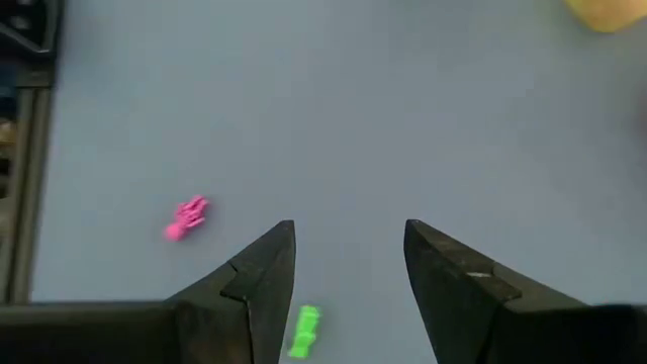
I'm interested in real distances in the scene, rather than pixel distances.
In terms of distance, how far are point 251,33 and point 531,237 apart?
26.2cm

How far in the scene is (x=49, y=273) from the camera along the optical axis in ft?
0.743

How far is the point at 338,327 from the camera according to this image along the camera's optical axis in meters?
0.226

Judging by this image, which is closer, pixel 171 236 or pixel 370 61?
pixel 171 236

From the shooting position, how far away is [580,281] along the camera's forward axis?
23.6 cm

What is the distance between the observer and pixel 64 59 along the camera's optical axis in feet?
0.824

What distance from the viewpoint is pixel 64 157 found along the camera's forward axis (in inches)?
9.44

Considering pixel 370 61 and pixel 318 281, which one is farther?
pixel 370 61

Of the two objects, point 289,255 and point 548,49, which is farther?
point 548,49

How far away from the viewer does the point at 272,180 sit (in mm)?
241

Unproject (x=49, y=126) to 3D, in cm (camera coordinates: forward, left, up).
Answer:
(24.2, 20.3, 4.1)

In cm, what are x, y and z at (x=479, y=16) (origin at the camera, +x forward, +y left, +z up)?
(26.8, -12.8, 13.5)

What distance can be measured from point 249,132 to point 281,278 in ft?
0.595

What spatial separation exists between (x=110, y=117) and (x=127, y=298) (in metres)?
0.132

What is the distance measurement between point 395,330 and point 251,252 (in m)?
0.184

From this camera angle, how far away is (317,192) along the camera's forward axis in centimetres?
24.1

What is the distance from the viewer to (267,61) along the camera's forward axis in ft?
0.840
